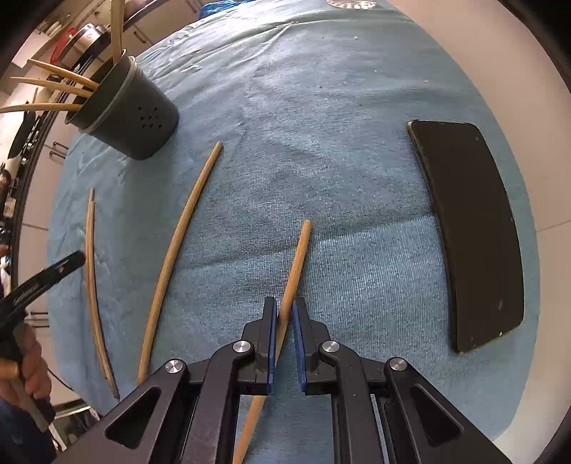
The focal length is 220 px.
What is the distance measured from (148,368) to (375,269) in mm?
200

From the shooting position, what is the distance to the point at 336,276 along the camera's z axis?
0.411ft

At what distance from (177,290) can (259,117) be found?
15.0cm

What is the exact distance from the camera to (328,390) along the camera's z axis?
62 millimetres

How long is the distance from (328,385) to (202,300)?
0.109 meters

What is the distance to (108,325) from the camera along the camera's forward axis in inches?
6.57

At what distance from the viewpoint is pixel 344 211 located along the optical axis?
0.130 meters

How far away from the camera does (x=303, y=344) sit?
0.078m

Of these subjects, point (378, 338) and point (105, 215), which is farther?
point (105, 215)

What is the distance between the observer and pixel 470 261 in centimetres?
9.7

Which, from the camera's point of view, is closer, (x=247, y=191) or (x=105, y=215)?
(x=247, y=191)

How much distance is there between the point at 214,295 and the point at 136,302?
0.087 metres

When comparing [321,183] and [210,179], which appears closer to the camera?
[321,183]

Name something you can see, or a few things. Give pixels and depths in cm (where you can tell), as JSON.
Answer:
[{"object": "black phone", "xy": [475, 232]}, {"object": "single chopstick", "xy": [298, 257], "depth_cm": 12.9}, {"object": "dark perforated holder", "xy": [132, 118], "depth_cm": 13.0}]

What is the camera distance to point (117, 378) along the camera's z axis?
0.155 m

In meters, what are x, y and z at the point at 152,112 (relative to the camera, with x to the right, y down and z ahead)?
(-0.116, -0.120, 0.143)

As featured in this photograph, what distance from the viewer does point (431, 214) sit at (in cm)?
11.6

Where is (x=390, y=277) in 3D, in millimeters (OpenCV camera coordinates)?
(64, 18, 117)
